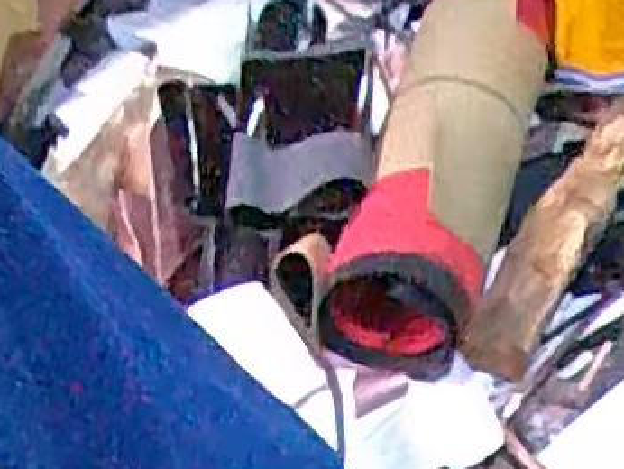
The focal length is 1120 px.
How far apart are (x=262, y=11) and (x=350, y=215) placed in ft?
1.297

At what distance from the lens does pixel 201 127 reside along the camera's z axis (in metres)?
1.003

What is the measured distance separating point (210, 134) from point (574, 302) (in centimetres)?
34.9

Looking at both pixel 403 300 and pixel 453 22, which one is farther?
pixel 453 22

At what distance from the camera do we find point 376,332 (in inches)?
33.17

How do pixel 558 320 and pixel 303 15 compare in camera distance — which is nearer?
pixel 558 320

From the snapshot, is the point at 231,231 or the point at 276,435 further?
the point at 231,231

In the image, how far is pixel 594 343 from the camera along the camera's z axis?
2.900 feet

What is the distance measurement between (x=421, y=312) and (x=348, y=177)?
126 mm

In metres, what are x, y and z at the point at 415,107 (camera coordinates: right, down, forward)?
(0.104, -0.128, 1.126)

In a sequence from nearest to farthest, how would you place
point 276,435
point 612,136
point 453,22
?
point 276,435 < point 612,136 < point 453,22

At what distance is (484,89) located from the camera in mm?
1035

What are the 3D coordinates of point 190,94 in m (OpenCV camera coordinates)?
(-0.107, -0.123, 1.000)

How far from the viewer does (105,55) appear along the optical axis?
110.5cm

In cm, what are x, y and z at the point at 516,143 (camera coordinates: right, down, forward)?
(19.6, -8.7, 106.6)

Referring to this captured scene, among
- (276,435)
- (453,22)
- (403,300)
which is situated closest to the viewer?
(276,435)

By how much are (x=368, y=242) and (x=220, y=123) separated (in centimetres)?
22.8

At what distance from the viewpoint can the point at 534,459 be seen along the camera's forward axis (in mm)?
800

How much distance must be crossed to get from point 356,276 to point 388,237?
3.8 centimetres

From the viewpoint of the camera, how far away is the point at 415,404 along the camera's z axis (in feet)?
2.806

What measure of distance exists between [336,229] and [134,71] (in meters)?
0.347

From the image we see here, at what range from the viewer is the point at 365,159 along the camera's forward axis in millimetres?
890

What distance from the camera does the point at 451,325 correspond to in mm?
817
